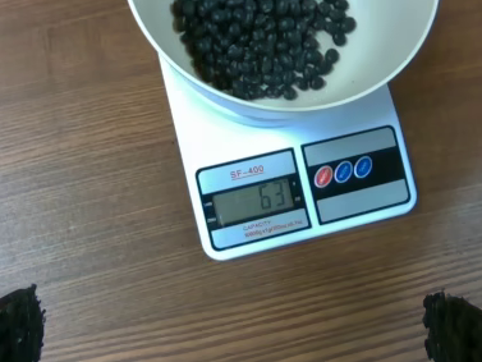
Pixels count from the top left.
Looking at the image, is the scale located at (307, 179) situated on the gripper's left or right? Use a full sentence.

To grasp the scale located at (307, 179), the jaws have to slide right.

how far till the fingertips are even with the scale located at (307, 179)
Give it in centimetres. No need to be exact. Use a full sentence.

Counting only the direction the gripper points, the scale located at (307, 179) is ahead of the jaw tips by 18cm.

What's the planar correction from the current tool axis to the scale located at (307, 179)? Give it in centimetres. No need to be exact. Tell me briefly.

You'd move 4cm to the right and 6cm down.

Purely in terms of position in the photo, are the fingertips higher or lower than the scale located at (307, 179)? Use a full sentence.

The fingertips are lower in the photo.

